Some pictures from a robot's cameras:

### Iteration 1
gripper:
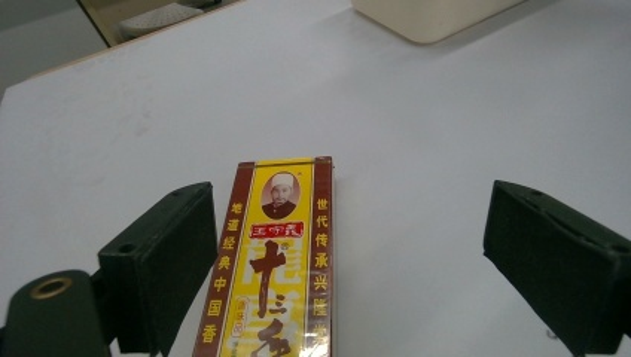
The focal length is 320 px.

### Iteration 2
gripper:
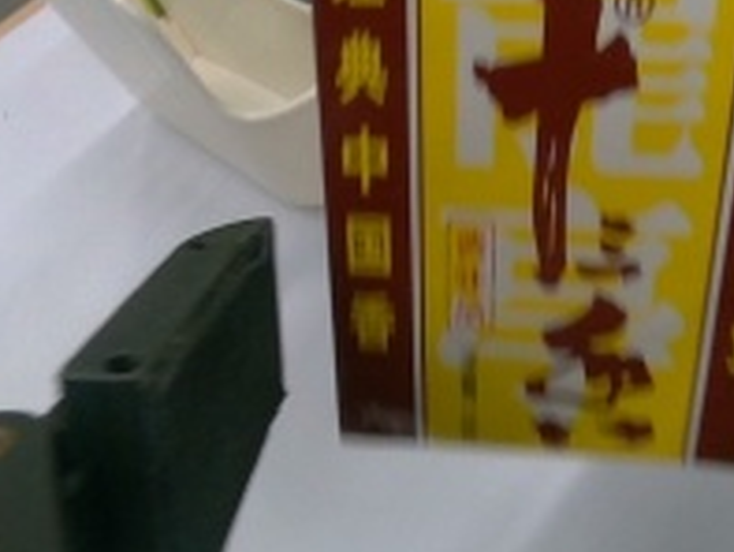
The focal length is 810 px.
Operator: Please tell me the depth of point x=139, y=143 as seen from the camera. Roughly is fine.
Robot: 313 mm
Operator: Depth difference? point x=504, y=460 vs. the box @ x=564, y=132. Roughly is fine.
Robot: 113 mm
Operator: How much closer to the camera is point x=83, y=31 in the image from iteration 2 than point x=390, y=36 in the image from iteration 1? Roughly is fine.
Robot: 56 mm
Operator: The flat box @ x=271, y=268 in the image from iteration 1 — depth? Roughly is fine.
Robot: 154 mm
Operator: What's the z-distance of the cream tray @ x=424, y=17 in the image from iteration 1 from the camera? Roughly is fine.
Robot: 274 mm
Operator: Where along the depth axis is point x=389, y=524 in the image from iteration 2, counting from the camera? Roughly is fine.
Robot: 192 mm
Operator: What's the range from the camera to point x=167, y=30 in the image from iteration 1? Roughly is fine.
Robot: 394 mm
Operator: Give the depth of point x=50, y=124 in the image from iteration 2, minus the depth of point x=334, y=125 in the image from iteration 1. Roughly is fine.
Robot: 95 mm
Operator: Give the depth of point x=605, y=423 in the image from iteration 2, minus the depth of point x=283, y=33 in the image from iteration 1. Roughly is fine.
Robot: -262 mm
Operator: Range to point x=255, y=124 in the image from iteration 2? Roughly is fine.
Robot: 216 mm
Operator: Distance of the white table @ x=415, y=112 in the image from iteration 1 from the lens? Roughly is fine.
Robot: 244 mm
